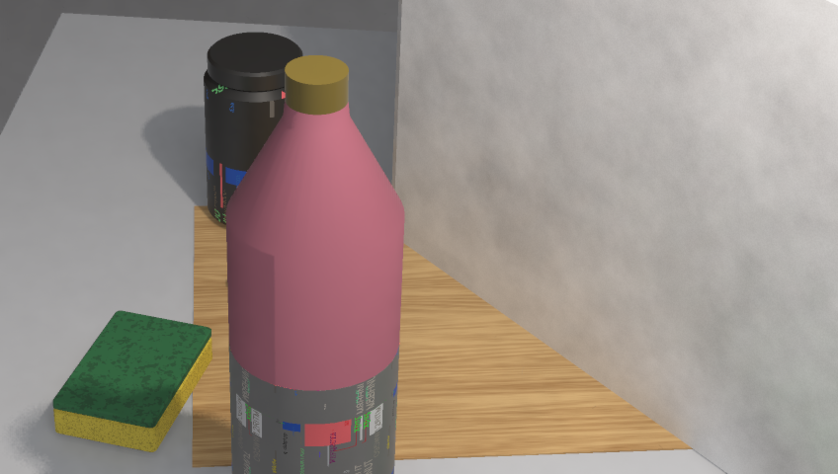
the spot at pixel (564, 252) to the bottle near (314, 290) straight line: 31.9 cm
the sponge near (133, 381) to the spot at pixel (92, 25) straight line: 55.3 cm
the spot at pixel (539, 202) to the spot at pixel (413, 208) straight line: 14.1 cm
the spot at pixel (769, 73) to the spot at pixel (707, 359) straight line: 19.7 cm
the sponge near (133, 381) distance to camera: 107.7 cm
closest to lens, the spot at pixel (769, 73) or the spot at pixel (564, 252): the spot at pixel (769, 73)
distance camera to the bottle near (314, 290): 83.7 cm
